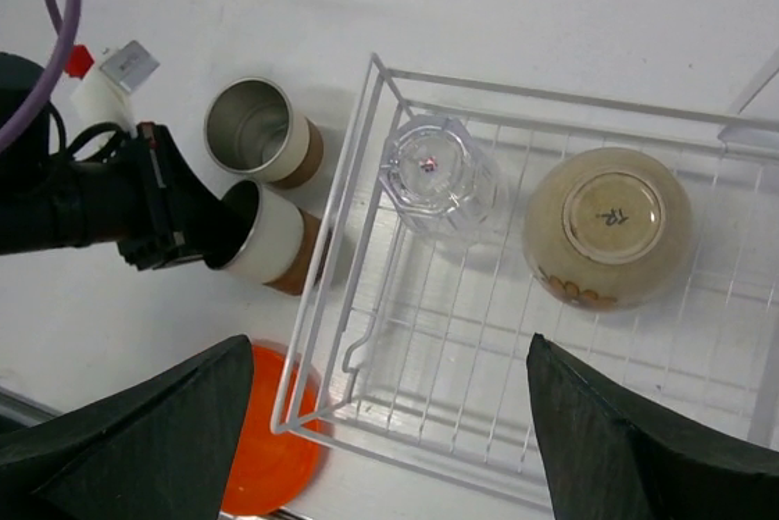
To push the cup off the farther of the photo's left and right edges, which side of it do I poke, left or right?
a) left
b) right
a
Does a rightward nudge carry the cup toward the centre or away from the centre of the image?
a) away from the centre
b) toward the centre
b
